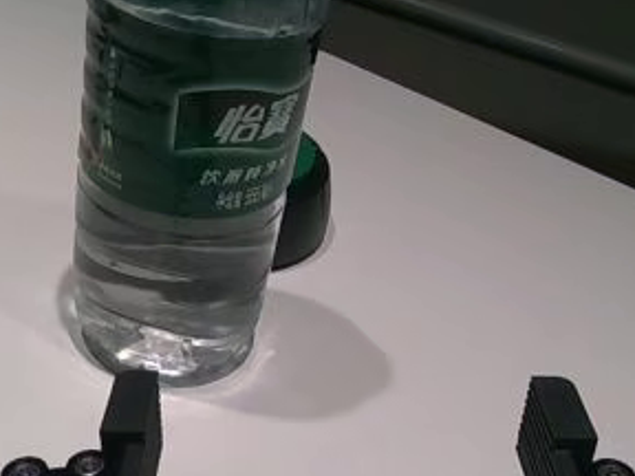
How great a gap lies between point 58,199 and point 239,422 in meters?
0.129

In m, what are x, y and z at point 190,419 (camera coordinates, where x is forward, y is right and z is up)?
(0.263, -0.039, -0.056)

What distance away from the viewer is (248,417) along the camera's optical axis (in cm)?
26.9

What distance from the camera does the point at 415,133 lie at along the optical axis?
1.506 feet

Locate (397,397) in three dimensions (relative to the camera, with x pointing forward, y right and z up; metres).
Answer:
(0.293, 0.027, -0.054)

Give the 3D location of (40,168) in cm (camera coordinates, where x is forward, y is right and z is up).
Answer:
(35.5, -11.4, 2.8)

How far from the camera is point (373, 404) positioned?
0.288m

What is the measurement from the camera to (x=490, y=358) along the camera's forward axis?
0.323 metres

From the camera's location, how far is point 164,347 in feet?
0.843

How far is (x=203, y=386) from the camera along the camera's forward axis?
275mm

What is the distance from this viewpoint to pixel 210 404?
10.64 inches

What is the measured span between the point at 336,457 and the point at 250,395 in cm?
3.5

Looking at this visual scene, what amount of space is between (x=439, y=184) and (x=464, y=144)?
1.92 inches

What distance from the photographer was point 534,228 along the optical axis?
408mm

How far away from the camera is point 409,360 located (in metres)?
0.311

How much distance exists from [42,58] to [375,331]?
0.761 ft
